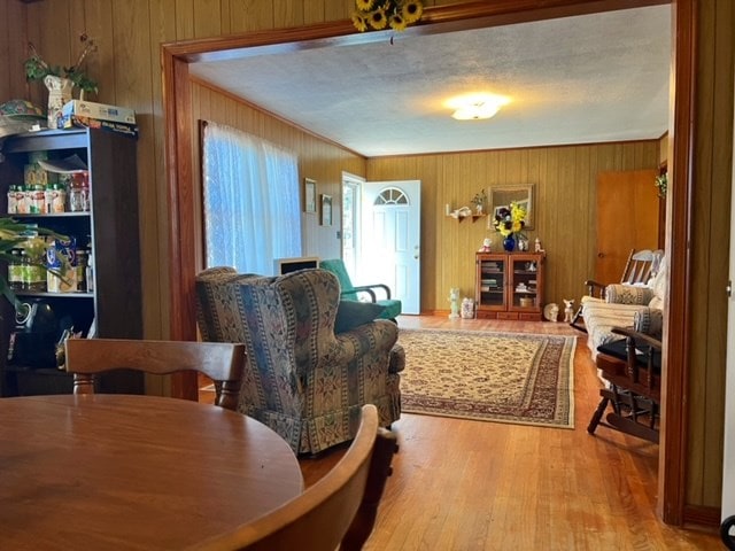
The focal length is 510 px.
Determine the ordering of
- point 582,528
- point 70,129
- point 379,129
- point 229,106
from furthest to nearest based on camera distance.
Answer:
point 379,129
point 229,106
point 70,129
point 582,528

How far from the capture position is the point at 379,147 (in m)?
6.88

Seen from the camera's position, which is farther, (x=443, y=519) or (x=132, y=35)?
(x=132, y=35)

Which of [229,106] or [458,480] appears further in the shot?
[229,106]

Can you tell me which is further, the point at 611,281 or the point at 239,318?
the point at 611,281

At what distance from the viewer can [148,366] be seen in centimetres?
143

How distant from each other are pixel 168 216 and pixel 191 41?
0.82 m

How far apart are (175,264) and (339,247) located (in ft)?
13.8

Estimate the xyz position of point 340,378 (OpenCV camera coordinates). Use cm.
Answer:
(-14, 53, 265)

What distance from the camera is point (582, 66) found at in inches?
143

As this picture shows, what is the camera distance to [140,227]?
100.0 inches

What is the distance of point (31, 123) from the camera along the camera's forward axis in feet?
8.02

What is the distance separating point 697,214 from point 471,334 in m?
4.00

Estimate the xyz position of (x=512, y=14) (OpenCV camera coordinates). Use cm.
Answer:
(58, -104, 203)

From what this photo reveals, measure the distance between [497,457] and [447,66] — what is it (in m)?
2.61

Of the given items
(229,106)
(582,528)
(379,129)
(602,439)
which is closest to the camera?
(582,528)

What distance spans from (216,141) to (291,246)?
144cm

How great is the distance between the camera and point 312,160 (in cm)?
589

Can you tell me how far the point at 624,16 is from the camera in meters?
2.82

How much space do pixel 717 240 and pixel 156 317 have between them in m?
2.46

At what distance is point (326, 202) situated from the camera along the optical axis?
618cm

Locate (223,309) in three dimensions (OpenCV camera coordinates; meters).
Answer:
(-0.73, 0.17, 2.58)

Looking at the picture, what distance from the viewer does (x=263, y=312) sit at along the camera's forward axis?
7.97 feet
